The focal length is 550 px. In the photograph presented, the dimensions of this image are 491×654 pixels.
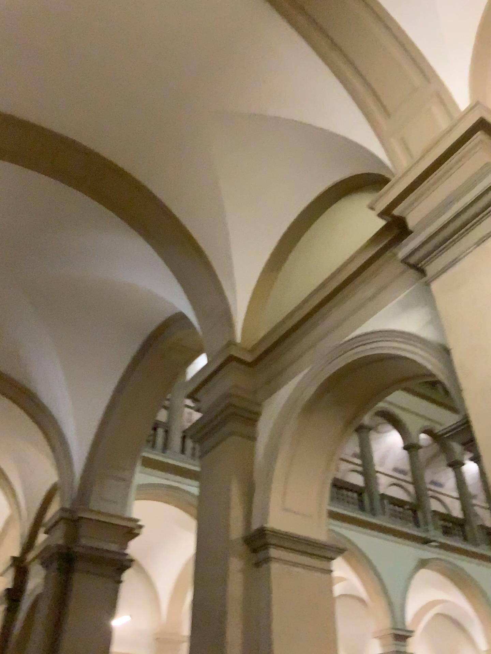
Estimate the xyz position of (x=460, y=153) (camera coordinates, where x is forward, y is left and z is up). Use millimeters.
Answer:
(3129, -1219, 982)

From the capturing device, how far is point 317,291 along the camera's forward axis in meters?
4.20

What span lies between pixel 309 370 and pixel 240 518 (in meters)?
1.20

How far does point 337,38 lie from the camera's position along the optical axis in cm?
409

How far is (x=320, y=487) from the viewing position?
418 centimetres

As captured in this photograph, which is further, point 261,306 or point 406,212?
point 261,306

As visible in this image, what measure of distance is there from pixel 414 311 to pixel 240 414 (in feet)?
5.88

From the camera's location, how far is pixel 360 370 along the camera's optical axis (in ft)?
12.9

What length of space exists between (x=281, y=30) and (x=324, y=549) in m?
3.95

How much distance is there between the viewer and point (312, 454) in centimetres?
421

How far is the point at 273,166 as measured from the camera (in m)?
4.97

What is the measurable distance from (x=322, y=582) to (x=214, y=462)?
1.19 meters

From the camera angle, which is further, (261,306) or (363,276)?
(261,306)

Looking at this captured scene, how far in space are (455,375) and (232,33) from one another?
3.37m

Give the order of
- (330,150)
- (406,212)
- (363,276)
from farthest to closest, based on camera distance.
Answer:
1. (330,150)
2. (363,276)
3. (406,212)

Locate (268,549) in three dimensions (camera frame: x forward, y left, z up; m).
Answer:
(3.81, -0.15, -1.55)

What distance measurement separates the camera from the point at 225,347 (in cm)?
492

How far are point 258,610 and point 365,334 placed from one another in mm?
1960

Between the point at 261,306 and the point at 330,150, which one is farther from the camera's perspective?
the point at 261,306

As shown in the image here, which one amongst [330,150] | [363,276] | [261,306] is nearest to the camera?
[363,276]

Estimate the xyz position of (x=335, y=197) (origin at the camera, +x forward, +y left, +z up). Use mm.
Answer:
(4824, -778, 1132)

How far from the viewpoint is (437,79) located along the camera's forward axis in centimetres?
362

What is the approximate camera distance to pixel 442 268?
304 centimetres
